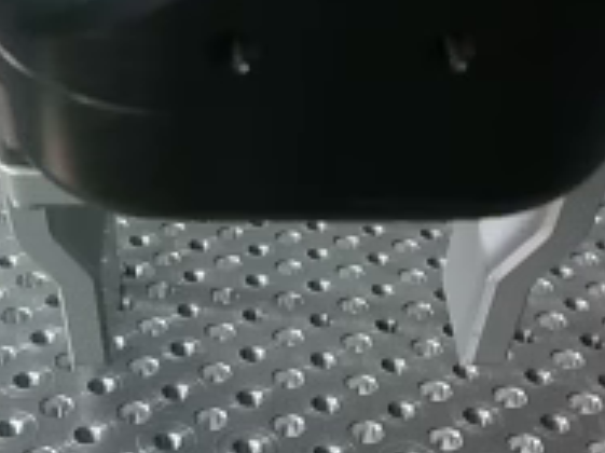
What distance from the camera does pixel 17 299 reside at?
0.946 ft

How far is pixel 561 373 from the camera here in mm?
282

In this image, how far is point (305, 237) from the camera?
13.32 inches

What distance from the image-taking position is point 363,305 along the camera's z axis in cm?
30.5

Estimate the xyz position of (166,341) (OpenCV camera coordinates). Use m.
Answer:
(-0.039, 0.033, 0.277)

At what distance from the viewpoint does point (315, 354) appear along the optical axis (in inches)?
11.00

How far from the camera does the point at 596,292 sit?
0.327 meters

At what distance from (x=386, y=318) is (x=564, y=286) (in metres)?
0.065

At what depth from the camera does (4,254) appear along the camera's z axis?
31.1 cm

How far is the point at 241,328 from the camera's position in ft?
0.939

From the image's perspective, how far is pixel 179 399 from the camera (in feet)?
0.845

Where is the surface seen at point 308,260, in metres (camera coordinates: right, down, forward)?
(0.002, 0.011, 0.324)

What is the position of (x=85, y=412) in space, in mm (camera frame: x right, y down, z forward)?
(-55, 48, 246)

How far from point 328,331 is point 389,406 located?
0.036m
